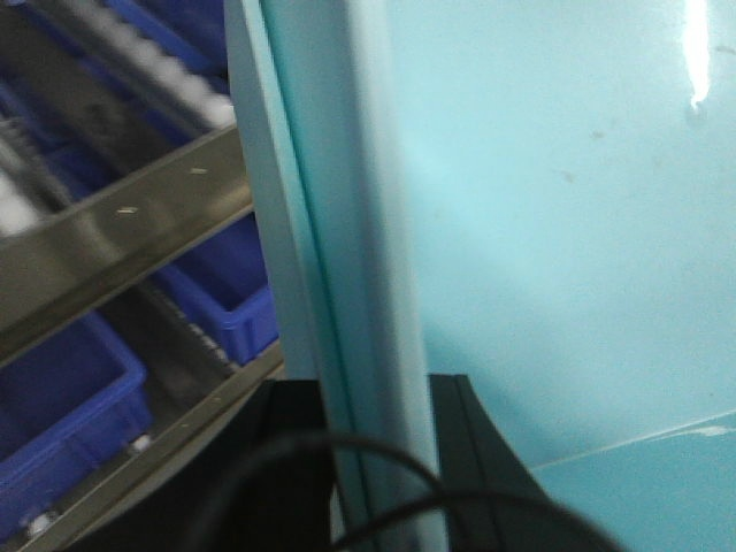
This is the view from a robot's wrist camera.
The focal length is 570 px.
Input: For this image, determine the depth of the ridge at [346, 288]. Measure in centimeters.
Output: about 8.5 centimeters
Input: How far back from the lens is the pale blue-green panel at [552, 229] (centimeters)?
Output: about 17.2 centimeters
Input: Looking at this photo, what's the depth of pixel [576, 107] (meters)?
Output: about 0.170 meters
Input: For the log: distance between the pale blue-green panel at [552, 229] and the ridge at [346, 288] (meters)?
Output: about 0.106 meters
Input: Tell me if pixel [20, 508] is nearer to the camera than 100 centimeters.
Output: yes
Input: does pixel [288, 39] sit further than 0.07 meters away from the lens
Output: yes
